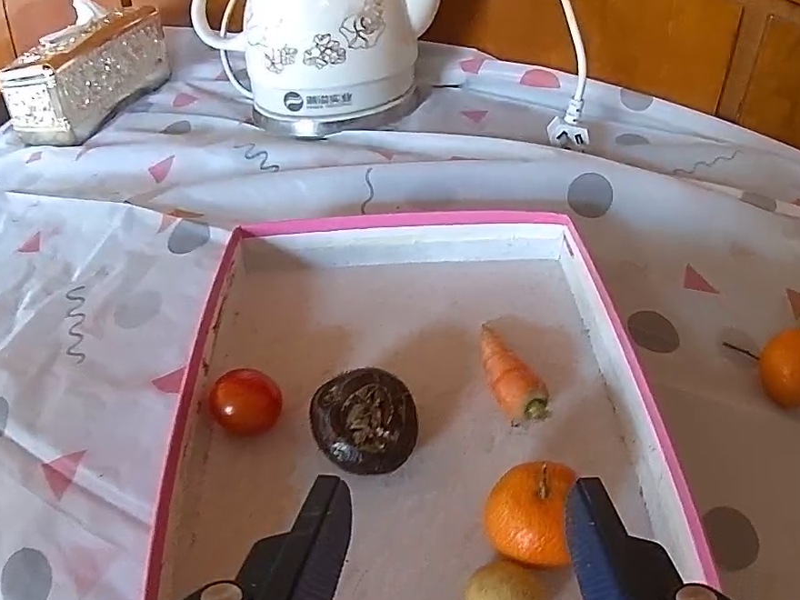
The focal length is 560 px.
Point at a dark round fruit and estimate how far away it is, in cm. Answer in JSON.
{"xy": [363, 421], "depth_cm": 20.9}
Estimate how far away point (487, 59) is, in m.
0.486
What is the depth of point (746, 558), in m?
0.202
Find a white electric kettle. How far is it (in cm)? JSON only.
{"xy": [328, 35], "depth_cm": 37.0}
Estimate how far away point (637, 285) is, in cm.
31.6
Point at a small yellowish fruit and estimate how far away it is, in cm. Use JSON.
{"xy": [505, 598], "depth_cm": 16.7}
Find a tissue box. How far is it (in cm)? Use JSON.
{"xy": [83, 75], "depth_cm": 41.3}
